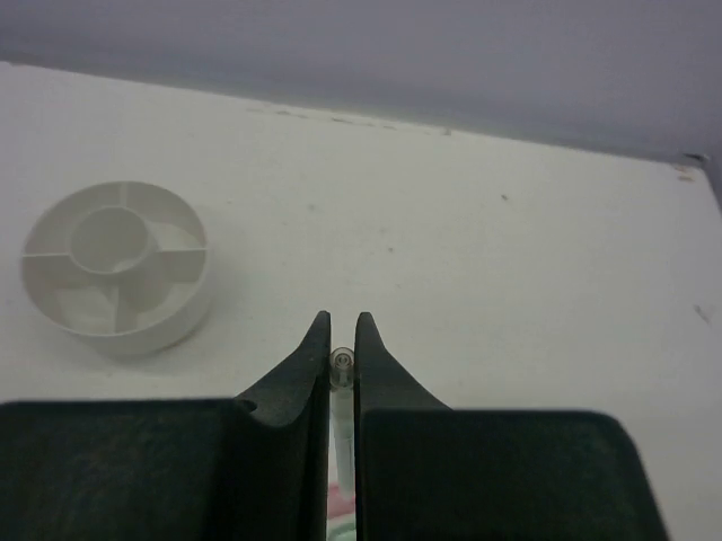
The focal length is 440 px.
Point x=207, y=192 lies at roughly 521 mm from the camera.
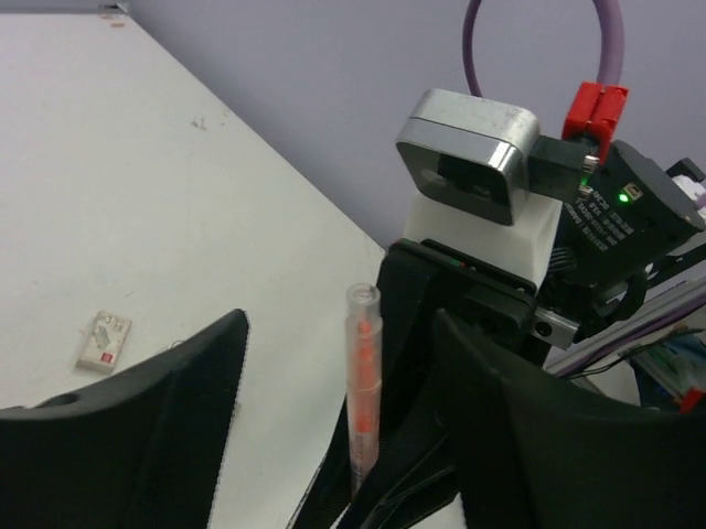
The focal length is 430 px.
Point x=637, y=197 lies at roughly 180 mm from the camera.
